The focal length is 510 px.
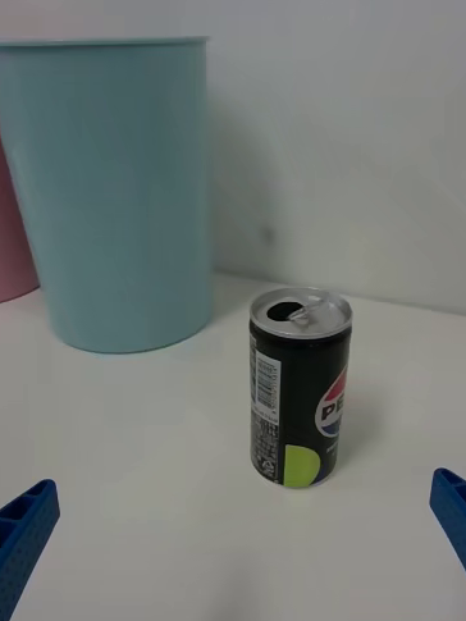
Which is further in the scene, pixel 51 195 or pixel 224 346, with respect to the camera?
pixel 224 346

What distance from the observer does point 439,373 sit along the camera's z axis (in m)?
0.379

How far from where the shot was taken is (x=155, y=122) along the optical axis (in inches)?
13.40

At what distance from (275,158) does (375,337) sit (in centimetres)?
19.0

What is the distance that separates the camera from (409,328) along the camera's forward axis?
0.441 meters

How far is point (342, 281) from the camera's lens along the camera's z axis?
501mm

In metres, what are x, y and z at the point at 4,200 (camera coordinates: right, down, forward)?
(-0.211, -0.102, 0.475)

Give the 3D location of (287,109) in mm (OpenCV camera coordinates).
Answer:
(48, -176, 454)

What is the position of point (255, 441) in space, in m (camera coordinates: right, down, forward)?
(0.013, 0.073, 0.277)

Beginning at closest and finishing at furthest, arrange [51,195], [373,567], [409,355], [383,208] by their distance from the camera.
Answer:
[373,567], [51,195], [409,355], [383,208]

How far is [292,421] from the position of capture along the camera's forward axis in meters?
0.254

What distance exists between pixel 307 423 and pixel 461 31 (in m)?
0.320

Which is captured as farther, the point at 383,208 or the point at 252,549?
the point at 383,208

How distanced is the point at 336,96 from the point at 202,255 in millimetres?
175

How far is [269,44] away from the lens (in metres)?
0.437

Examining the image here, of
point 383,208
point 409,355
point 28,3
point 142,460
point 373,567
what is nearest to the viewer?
point 373,567

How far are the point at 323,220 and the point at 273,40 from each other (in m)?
0.158

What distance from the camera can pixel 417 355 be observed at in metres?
0.402

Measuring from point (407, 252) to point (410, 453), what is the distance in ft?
0.722

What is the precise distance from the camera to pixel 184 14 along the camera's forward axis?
0.454m

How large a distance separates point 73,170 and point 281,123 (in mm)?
205

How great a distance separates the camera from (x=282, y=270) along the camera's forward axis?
0.524 metres

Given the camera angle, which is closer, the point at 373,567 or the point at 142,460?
the point at 373,567
